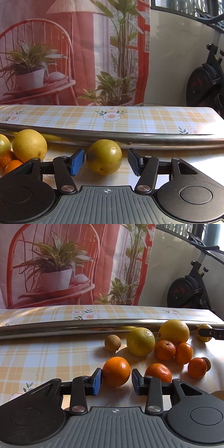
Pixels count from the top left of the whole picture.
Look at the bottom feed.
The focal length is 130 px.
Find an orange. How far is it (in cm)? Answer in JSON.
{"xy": [116, 371], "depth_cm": 14.7}
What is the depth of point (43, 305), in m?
0.448
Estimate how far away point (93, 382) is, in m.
0.104
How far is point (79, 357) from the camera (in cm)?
19.2
